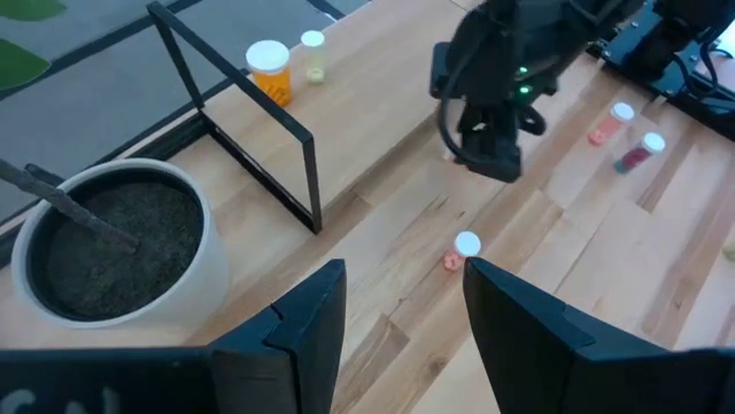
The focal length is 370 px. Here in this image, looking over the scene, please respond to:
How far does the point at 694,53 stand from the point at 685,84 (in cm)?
7.4

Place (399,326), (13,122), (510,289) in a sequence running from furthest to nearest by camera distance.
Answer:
(13,122) > (399,326) > (510,289)

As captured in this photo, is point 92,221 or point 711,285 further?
point 711,285

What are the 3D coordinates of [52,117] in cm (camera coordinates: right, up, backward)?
(-126.3, 36.6, -145.5)

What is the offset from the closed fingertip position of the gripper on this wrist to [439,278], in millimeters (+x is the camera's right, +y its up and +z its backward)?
(67, -59, -314)

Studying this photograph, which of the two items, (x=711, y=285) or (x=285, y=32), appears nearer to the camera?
(x=711, y=285)

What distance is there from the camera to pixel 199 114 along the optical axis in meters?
0.465

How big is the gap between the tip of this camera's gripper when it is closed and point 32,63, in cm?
13.3

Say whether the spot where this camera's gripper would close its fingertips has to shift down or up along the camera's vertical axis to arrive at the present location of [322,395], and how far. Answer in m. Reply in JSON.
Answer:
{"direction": "down", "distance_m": 0.019}

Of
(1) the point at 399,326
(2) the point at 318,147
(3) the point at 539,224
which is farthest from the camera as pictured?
(3) the point at 539,224

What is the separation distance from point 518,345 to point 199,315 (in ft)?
1.109

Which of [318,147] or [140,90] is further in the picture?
[140,90]

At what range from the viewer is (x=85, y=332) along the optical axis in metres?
0.367

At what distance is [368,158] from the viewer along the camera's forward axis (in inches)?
17.05

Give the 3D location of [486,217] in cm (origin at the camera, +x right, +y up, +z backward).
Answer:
(14.4, -0.9, -46.5)

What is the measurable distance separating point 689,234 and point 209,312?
59.1cm

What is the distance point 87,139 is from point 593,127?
1.680m

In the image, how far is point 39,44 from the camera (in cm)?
161.5

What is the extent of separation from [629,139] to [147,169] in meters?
0.618

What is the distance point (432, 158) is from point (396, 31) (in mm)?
195

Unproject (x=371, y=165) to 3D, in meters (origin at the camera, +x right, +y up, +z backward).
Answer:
(0.000, 0.052, -0.430)

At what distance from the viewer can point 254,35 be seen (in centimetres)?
174.6

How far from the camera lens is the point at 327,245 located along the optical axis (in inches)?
16.89

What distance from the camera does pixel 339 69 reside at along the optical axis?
1.607 ft

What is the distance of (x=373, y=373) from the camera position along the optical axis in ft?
1.225

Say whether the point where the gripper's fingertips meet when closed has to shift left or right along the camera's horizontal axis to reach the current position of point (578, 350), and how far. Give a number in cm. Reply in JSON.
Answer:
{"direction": "right", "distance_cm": 2.2}

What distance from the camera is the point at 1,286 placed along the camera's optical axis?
1.229 ft
